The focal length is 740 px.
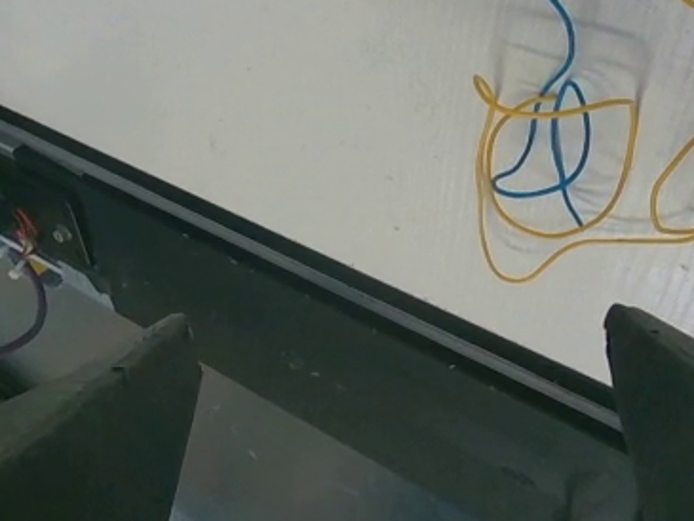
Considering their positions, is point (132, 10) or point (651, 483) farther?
point (132, 10)

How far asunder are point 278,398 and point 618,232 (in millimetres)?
306

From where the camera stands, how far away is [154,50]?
38.3 cm

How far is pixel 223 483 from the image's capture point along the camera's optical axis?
694 millimetres

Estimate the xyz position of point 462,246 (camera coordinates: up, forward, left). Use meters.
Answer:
(0.007, 0.337, -0.053)

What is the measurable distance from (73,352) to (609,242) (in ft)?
1.85

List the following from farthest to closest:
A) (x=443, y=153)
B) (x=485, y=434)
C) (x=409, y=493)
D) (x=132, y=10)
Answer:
1. (x=409, y=493)
2. (x=485, y=434)
3. (x=132, y=10)
4. (x=443, y=153)

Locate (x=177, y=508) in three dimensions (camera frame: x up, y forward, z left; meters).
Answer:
(-0.266, 0.820, 0.180)

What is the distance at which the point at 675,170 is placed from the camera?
0.25 metres

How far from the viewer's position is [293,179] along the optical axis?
1.248ft

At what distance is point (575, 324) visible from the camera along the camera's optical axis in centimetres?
32.4

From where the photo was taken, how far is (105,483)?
0.350 feet

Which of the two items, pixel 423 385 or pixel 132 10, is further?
pixel 423 385

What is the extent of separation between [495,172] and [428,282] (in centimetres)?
8.4

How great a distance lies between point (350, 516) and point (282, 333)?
0.620 feet

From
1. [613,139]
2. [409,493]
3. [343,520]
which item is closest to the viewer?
[613,139]

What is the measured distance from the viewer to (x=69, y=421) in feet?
0.32

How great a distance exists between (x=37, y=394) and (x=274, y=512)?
0.59 m

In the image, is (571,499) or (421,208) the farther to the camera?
(571,499)

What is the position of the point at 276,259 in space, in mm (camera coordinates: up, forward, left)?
(1, 438, 40)

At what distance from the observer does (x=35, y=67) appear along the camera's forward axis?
1.513 feet

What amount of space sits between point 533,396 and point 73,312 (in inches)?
16.95

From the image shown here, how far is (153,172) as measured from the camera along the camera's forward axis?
45.4cm
